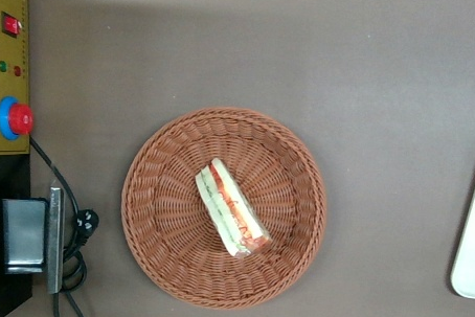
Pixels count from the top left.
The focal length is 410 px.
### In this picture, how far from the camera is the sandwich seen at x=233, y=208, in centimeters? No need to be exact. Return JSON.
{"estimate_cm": 53}

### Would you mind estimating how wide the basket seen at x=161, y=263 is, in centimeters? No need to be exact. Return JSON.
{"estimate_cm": 29}

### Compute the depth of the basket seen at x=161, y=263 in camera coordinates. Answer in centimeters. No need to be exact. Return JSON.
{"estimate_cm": 61}

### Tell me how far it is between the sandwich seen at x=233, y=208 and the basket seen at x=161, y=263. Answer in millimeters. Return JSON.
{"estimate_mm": 157}

